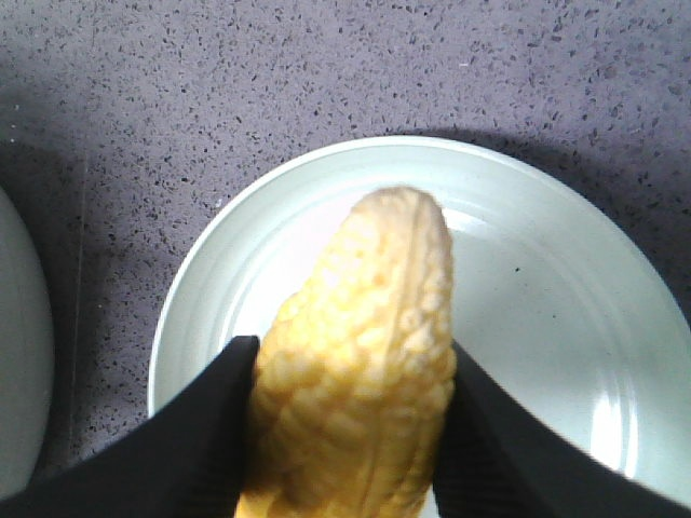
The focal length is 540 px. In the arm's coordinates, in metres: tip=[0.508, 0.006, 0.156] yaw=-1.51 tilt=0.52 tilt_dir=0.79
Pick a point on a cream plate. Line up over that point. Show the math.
Cream plate: pixel (565, 312)
Going straight down, the gripper lands at: (345, 377)
Offset right in the picture ≈ 0.049 m
Offset up in the picture ≈ 0.009 m
Picture right, in the arm's axes = (cos(yaw), sin(yaw)) = (cos(-1.51), sin(-1.51)) = (0.061, -0.998)
Picture up, in the arm's axes = (-sin(yaw), cos(yaw)) = (0.998, 0.061)
Move = offset right · picture right + offset up · picture up = 0.049 · (0.061, -0.998) + 0.009 · (0.998, 0.061) = (0.012, -0.048) m
Goal = tip + move = (0.508, 0.006) + (0.012, -0.048) = (0.520, -0.042) m
Distance to move = √(0.012² + (-0.048)²) = 0.049 m
Lined up to begin with (within 0.02 m)? 0.049 ≥ 0.02, so no
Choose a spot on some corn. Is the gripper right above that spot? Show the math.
Corn: pixel (356, 366)
Going straight down, the gripper lands at: (345, 377)
Offset right in the picture ≈ 0.012 m
Offset up in the picture ≈ 0.009 m
Picture right, in the arm's axes = (cos(yaw), sin(yaw)) = (cos(-1.51), sin(-1.51)) = (0.061, -0.998)
Picture up, in the arm's axes = (-sin(yaw), cos(yaw)) = (0.998, 0.061)
Move = offset right · picture right + offset up · picture up = 0.012 · (0.061, -0.998) + 0.009 · (0.998, 0.061) = (0.010, -0.011) m
Goal = tip + move = (0.508, 0.006) + (0.010, -0.011) = (0.518, -0.005) m
Distance to move = √(0.010² + (-0.011)²) = 0.015 m
Lined up (within 0.02 m)? 0.015 < 0.02, so yes
